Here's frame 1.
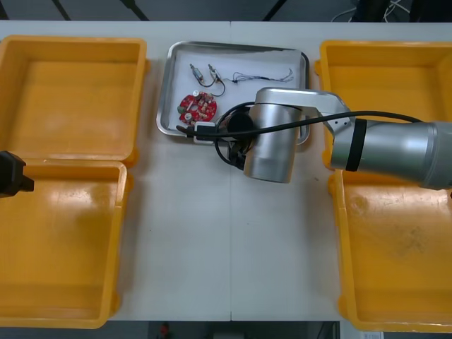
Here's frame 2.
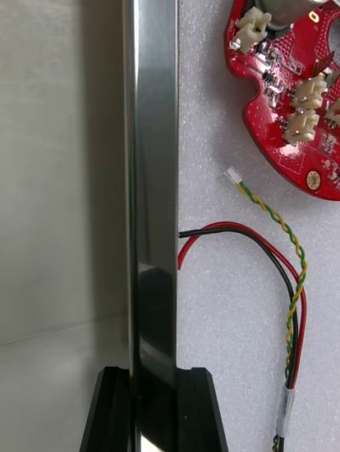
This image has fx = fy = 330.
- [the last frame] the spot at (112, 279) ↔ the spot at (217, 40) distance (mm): 93
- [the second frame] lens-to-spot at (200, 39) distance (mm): 112
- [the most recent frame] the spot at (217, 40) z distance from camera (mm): 115
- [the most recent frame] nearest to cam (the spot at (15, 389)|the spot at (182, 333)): spot at (15, 389)
